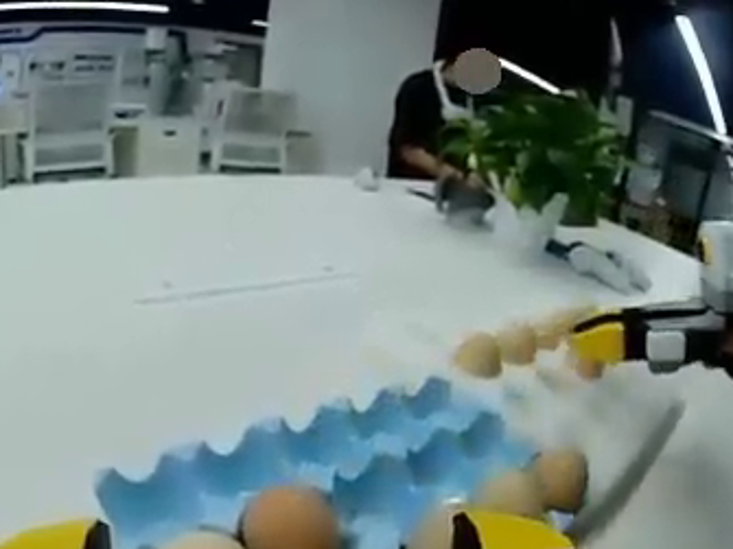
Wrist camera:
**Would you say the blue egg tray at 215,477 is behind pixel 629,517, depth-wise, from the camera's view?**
No.

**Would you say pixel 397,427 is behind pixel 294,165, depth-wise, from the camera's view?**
No.

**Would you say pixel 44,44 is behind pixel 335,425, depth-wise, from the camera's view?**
Yes.

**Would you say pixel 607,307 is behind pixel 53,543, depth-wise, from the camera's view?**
Yes.

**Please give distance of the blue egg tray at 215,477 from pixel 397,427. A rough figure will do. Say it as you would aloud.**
One hundred twenty-one millimetres.

